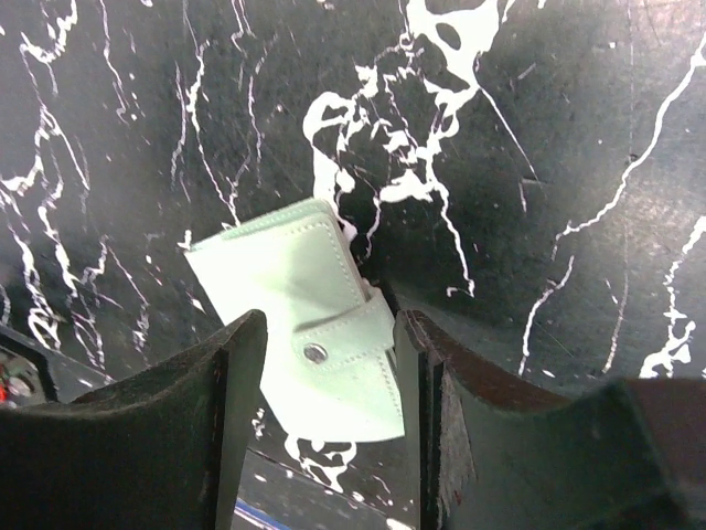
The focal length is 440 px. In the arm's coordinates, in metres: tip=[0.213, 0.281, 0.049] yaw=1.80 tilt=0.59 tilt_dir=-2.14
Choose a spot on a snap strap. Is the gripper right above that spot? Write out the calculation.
Snap strap: at (359, 334)
Spot straight below the gripper: (353, 292)
Error right in the picture: about 0.003 m
Error up in the picture: about -0.017 m
Picture right, in the arm's axes = (cos(yaw), sin(yaw)) = (cos(1.80), sin(1.80)) = (-0.227, 0.974)
Picture up, in the arm's axes = (-sin(yaw), cos(yaw)) = (-0.974, -0.227)
Move = error right * picture right + error up * picture up = 0.003 * (-0.227, 0.974) + (-0.017) * (-0.974, -0.227) = (0.016, 0.007) m
Goal = tip + move = (0.213, 0.281) + (0.016, 0.007) = (0.229, 0.288) m
Distance to move = sqrt(0.016^2 + 0.007^2) = 0.017 m
Lined up (within 0.02 m)? 0.017 < 0.02, so yes
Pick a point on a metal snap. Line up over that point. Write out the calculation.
Metal snap: at (314, 352)
Spot straight below the gripper: (353, 292)
Error right in the picture: about -0.014 m
Error up in the picture: about -0.029 m
Picture right, in the arm's axes = (cos(yaw), sin(yaw)) = (cos(1.80), sin(1.80)) = (-0.227, 0.974)
Picture up, in the arm's axes = (-sin(yaw), cos(yaw)) = (-0.974, -0.227)
Move = error right * picture right + error up * picture up = -0.014 * (-0.227, 0.974) + (-0.029) * (-0.974, -0.227) = (0.031, -0.007) m
Goal = tip + move = (0.213, 0.281) + (0.031, -0.007) = (0.244, 0.274) m
Distance to move = sqrt(0.031^2 + (-0.007)^2) = 0.032 m
Lined up to begin with (within 0.02 m)? 0.032 >= 0.02, so no
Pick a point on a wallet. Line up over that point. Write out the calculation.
Wallet: at (285, 264)
Spot straight below the gripper: (353, 292)
Error right in the picture: about -0.027 m
Error up in the picture: about 0.008 m
Picture right, in the arm's axes = (cos(yaw), sin(yaw)) = (cos(1.80), sin(1.80)) = (-0.227, 0.974)
Picture up, in the arm's axes = (-sin(yaw), cos(yaw)) = (-0.974, -0.227)
Move = error right * picture right + error up * picture up = -0.027 * (-0.227, 0.974) + 0.008 * (-0.974, -0.227) = (-0.002, -0.028) m
Goal = tip + move = (0.213, 0.281) + (-0.002, -0.028) = (0.211, 0.253) m
Distance to move = sqrt((-0.002)^2 + (-0.028)^2) = 0.028 m
Lined up to begin with (within 0.02 m)? 0.028 >= 0.02, so no
